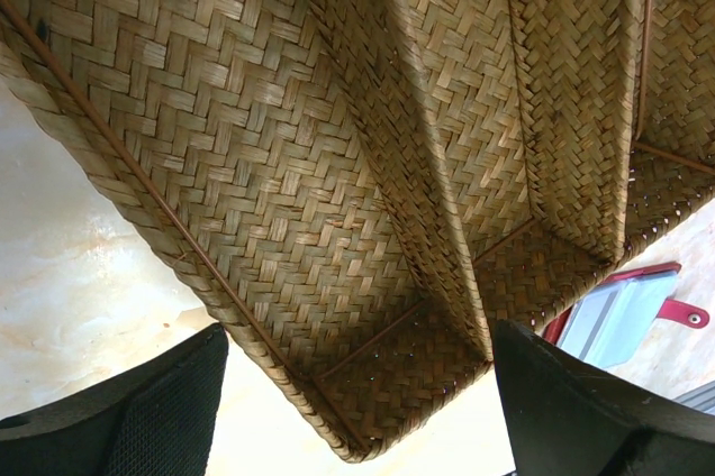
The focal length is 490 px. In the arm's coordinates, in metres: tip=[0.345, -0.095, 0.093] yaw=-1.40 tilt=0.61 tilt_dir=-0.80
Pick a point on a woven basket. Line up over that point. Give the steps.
Woven basket: pixel (389, 167)
Going straight down, the gripper lands at: (273, 235)
Offset right in the image ≈ 0.042 m
Offset up in the image ≈ 0.030 m
Image right, in the arm's axes = (cos(yaw), sin(yaw)) = (cos(-1.40), sin(-1.40)) = (0.170, -0.985)
Image up, in the arm's axes = (-sin(yaw), cos(yaw)) = (0.985, 0.170)
Move = offset right × image right + offset up × image up = 0.042 × (0.170, -0.985) + 0.030 × (0.985, 0.170) = (0.037, -0.036) m
Goal = tip + move = (0.345, -0.095) + (0.037, -0.036) = (0.382, -0.131) m
Distance to move = √(0.037² + (-0.036)²) = 0.052 m
Lined up to begin with (within 0.02 m)? 0.052 ≥ 0.02, so no
